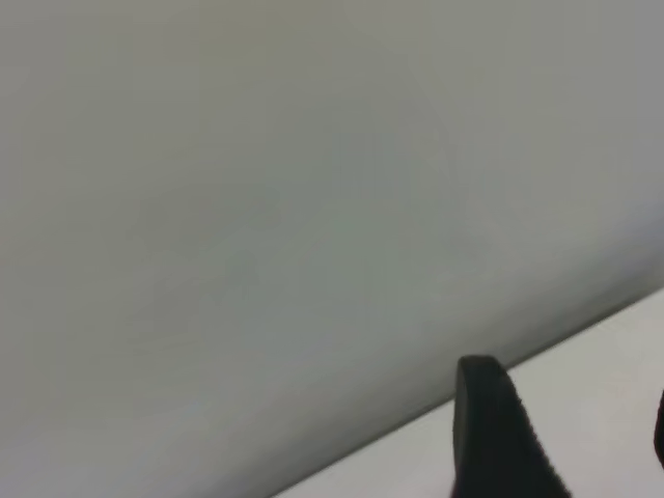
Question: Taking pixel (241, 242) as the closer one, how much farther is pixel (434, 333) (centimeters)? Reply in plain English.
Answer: The camera's distance to pixel (434, 333) is greater than its distance to pixel (241, 242) by 16.6 cm.

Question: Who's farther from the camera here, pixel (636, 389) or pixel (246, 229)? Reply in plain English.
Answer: Comparing pixel (246, 229) and pixel (636, 389), the more distant object is pixel (246, 229).

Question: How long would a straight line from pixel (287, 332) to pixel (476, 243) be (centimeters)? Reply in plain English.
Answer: distance from pixel (287, 332) to pixel (476, 243) is roughly 17.4 cm

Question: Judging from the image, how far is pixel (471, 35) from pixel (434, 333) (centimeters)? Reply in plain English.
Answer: The actual distance between pixel (471, 35) and pixel (434, 333) is close to 25.8 cm.

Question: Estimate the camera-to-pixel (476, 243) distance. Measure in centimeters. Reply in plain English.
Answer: Looking through the camera, pixel (476, 243) is about 52.1 cm away.

